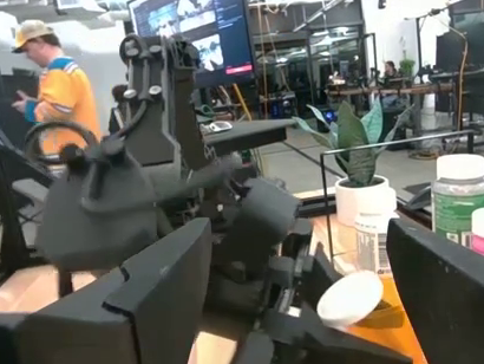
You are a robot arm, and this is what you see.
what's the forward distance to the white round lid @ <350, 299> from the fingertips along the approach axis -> 95mm
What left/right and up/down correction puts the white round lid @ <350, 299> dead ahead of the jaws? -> Right: 40mm; down: 104mm
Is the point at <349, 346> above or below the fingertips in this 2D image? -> Below
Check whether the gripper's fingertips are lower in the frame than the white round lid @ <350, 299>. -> No
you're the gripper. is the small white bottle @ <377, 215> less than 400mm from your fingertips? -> Yes
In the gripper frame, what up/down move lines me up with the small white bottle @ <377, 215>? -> Down: 136mm
